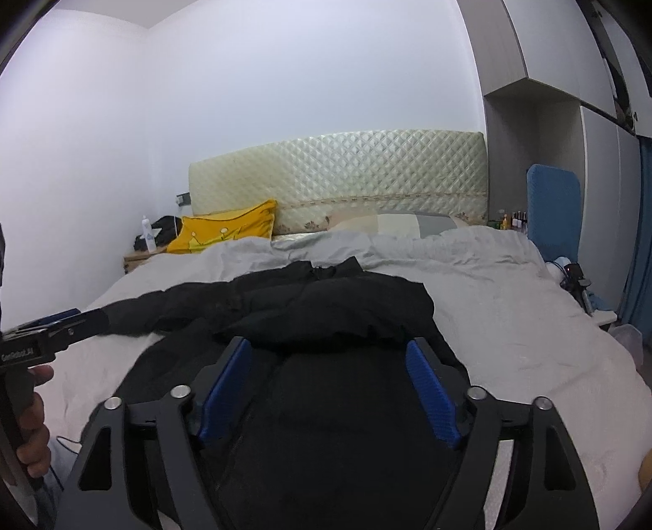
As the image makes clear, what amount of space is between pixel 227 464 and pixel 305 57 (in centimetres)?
170.4

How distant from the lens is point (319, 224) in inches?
53.40

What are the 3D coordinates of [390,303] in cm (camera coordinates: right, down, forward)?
(11.2, 6.6, 43.0)

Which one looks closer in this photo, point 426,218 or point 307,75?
point 426,218

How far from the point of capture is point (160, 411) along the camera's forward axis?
63mm

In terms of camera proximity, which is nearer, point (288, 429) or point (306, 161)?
point (288, 429)

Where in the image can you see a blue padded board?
(552, 203)

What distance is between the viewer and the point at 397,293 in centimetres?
45.5

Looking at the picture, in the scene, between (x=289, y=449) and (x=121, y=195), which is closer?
(x=289, y=449)

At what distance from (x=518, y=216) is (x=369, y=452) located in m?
1.508

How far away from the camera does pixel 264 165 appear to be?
130.8cm

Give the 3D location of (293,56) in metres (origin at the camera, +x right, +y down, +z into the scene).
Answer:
(-0.194, -1.234, 1.121)

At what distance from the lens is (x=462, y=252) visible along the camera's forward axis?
2.510 feet

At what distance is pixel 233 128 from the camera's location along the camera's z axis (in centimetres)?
132.6

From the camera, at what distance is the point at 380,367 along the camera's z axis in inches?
14.05

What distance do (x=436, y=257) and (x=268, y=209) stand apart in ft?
2.884

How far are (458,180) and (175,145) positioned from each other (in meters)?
1.801

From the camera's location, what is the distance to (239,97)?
49.28 inches

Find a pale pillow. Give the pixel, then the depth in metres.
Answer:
(394, 224), 1.010 metres
